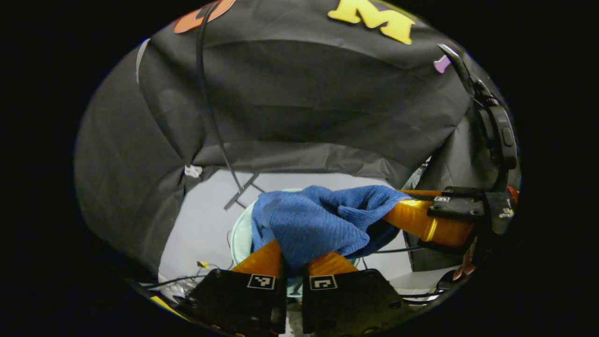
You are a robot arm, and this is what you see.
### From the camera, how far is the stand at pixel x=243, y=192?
Maybe 0.814 m.

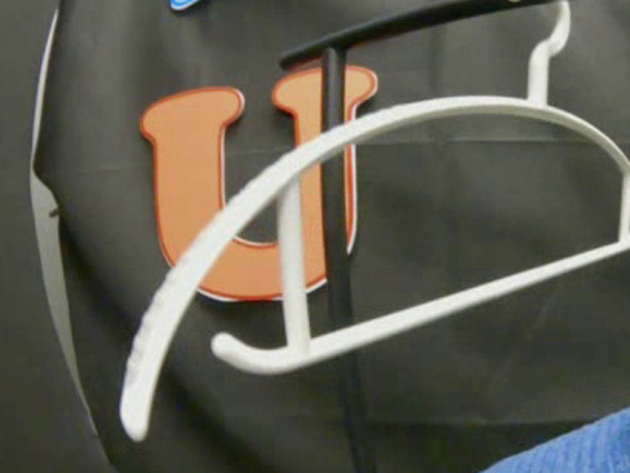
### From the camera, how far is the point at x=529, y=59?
Maybe 0.466 m.

